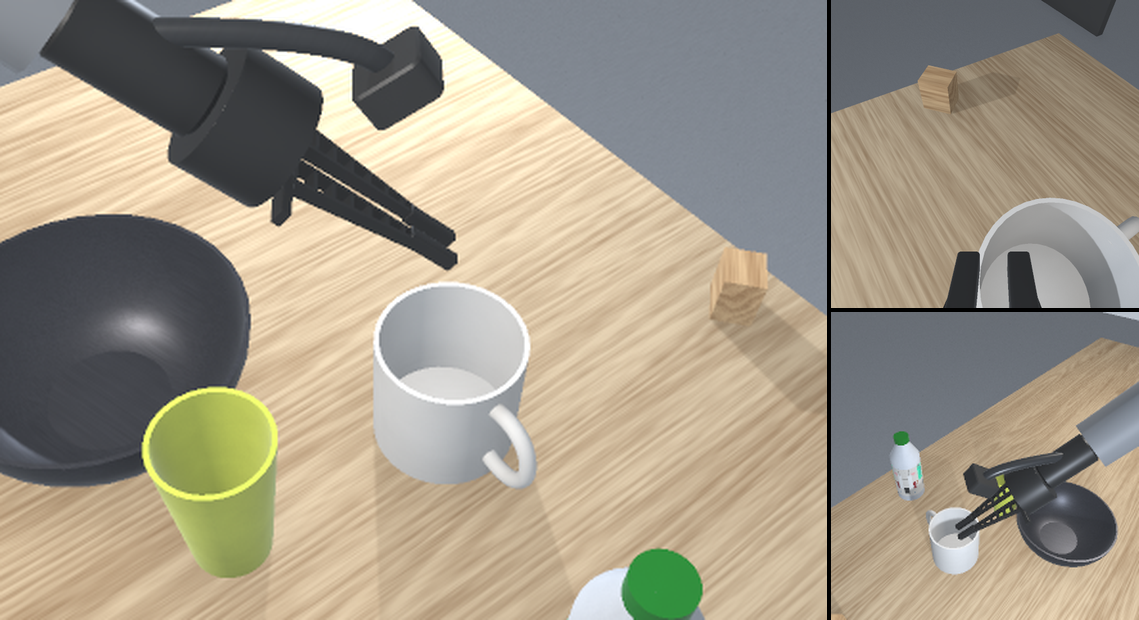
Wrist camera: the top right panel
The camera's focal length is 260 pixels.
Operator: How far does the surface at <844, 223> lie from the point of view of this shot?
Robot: 23.1 cm
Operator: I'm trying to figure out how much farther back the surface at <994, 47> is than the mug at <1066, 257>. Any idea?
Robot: 130.3 cm
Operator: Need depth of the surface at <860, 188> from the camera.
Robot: 25.1 cm
